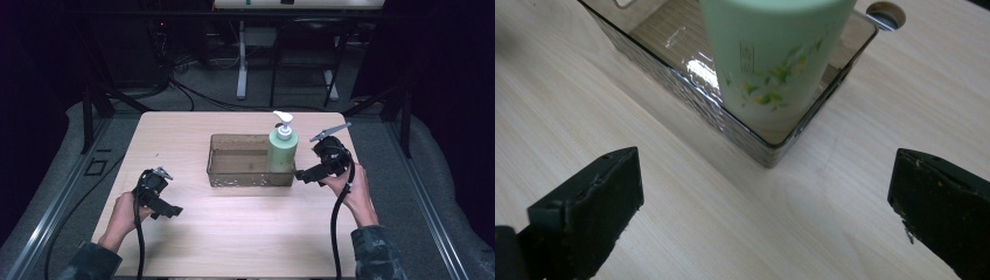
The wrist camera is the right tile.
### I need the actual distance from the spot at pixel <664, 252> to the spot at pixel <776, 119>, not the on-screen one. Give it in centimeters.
I'd say 16.6 centimetres.

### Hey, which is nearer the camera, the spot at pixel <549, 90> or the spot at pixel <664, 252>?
That's the spot at pixel <664, 252>.

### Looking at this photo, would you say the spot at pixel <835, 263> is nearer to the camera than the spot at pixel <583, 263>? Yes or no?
No

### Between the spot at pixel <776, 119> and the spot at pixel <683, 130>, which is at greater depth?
The spot at pixel <683, 130> is the farther one.

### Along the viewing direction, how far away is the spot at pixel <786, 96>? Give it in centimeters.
Its depth is about 15.6 centimetres.

